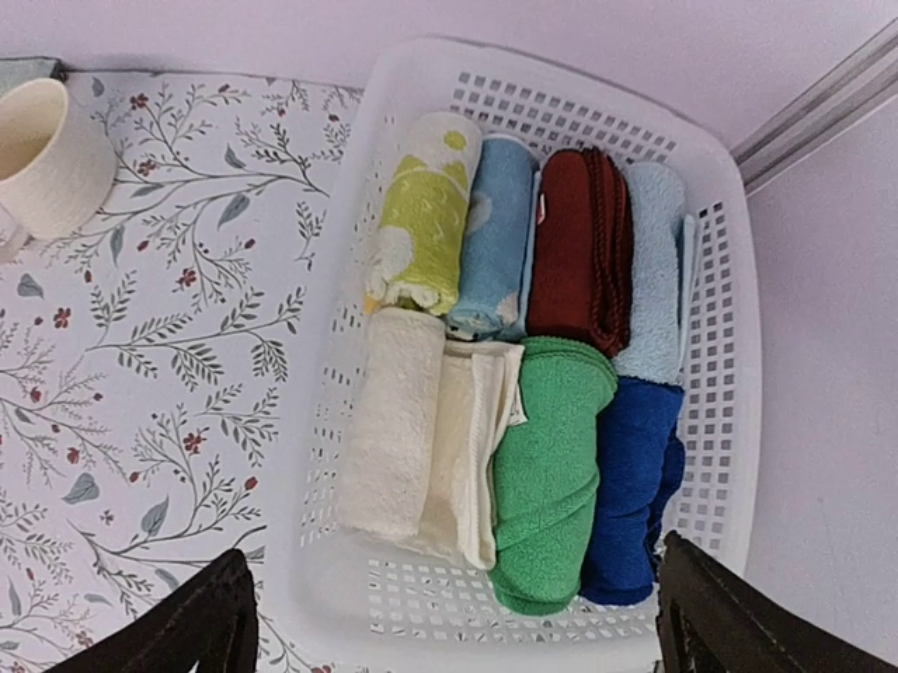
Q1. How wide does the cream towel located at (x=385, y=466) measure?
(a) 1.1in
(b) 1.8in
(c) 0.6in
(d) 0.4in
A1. b

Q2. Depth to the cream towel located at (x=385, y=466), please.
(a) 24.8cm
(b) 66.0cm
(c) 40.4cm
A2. a

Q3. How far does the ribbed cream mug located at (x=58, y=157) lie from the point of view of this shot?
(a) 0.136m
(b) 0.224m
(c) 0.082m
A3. b

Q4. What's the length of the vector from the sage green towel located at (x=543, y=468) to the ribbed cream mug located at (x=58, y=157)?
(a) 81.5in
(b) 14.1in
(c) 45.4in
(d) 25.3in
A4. b

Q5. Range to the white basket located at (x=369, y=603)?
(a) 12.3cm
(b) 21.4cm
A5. b

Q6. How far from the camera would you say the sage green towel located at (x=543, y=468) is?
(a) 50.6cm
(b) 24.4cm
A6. b

